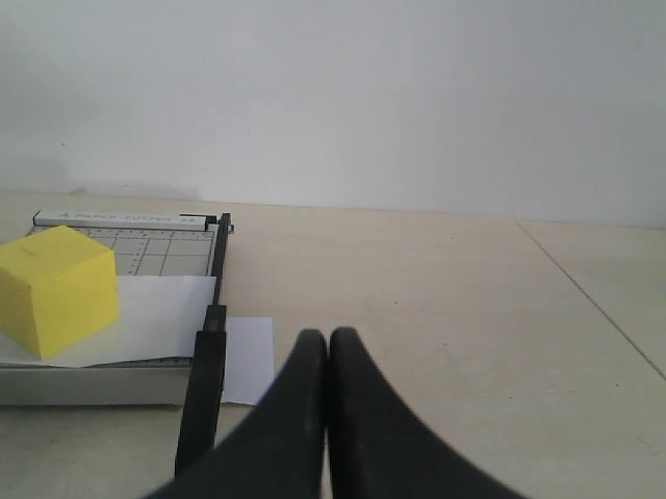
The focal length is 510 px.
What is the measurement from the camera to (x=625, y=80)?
2.123ft

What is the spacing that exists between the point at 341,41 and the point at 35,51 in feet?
1.13

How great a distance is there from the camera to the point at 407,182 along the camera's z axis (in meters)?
0.69

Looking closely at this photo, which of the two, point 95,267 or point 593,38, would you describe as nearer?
point 95,267

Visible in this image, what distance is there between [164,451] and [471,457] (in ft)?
0.69

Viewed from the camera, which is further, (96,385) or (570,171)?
(570,171)

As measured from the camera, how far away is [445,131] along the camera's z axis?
66.3 cm

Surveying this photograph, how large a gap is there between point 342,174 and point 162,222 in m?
0.25

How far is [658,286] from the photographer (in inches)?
23.83

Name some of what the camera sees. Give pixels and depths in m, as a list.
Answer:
- yellow cube [58,289]: 0.342 m
- white paper [157,317]: 0.399 m
- black cutter blade [205,374]: 0.316 m

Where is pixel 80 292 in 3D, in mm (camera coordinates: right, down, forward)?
(-170, 49, 356)

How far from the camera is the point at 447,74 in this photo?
2.056ft

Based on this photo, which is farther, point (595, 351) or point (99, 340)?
point (595, 351)

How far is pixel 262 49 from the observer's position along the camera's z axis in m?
0.60

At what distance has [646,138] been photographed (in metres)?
0.69

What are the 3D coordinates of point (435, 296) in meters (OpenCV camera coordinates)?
(0.112, 0.079, 0.535)

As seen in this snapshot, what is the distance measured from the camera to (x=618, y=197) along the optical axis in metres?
0.73

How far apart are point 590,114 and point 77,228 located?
62.1 centimetres
